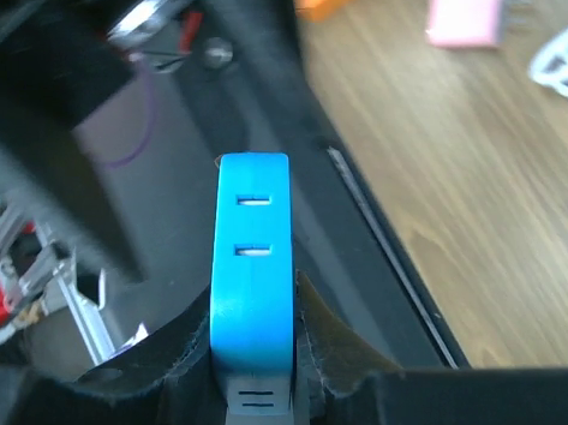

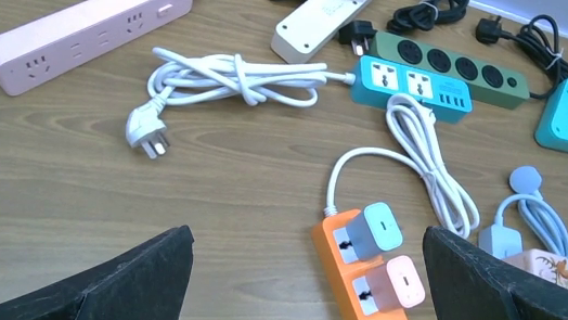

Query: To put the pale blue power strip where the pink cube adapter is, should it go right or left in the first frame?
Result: right
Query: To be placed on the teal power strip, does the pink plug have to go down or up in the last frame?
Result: up
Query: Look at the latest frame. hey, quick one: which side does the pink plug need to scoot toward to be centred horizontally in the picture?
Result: left
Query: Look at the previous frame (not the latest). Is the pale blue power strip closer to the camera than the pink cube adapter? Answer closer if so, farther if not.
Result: closer
